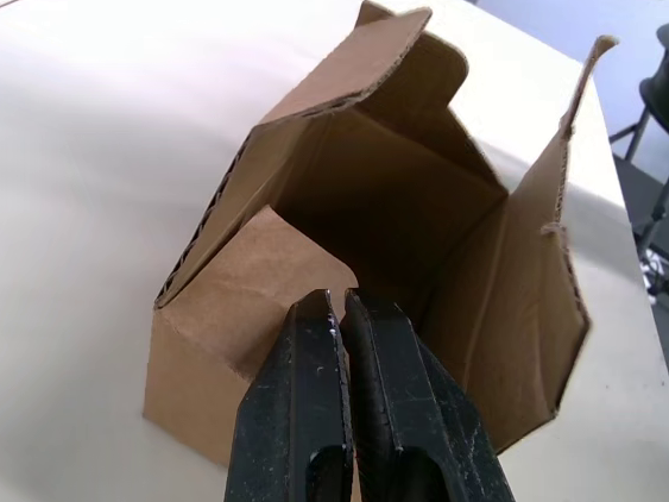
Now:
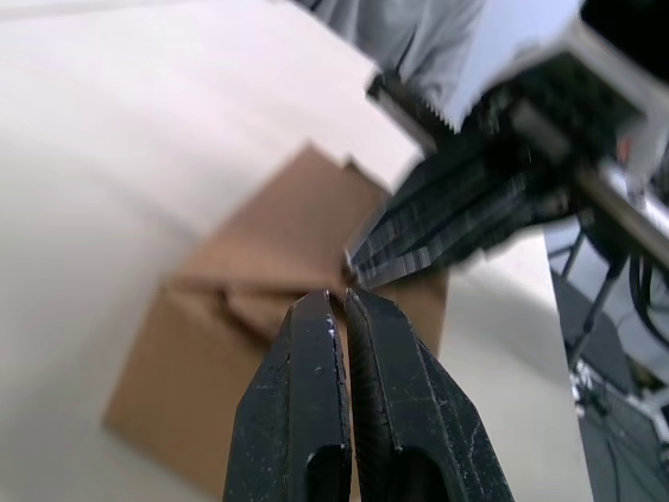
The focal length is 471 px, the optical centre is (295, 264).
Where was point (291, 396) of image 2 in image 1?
on the gripper
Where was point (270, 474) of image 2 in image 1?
on the gripper
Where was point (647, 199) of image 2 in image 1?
out of view
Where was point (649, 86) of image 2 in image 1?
out of view
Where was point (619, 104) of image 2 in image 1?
out of view
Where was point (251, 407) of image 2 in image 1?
on the gripper
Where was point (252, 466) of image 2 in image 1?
on the gripper
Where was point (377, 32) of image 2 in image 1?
out of view
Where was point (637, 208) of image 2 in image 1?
out of view
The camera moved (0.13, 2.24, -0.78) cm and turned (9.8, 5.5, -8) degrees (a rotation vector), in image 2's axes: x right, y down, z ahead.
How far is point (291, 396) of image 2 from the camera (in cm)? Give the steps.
Match in image 1: it moves with the camera, so can't triangulate
Estimated depth ~ 6.3 cm
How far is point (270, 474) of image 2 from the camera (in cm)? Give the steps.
Match in image 1: it moves with the camera, so can't triangulate
Estimated depth ~ 5.7 cm
